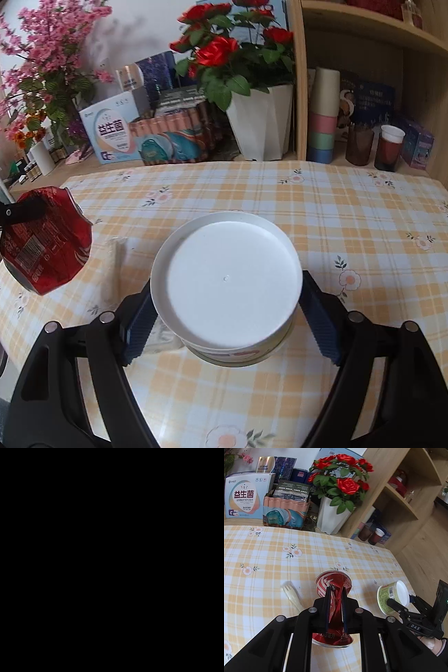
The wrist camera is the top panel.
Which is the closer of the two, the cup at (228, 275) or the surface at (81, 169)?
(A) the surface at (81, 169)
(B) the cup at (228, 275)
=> (B) the cup at (228, 275)
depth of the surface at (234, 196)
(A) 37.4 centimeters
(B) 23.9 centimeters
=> (A) 37.4 centimeters
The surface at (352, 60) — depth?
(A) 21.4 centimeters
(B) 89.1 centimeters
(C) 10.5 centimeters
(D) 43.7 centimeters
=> (D) 43.7 centimeters
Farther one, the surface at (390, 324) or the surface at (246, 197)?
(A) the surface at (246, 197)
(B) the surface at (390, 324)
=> (A) the surface at (246, 197)
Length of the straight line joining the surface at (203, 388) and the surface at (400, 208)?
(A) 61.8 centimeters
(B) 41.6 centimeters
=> (B) 41.6 centimeters
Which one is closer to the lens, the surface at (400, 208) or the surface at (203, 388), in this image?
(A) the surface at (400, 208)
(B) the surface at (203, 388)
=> (B) the surface at (203, 388)
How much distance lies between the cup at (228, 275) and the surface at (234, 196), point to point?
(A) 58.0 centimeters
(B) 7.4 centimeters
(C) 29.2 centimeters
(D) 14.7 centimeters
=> (C) 29.2 centimeters
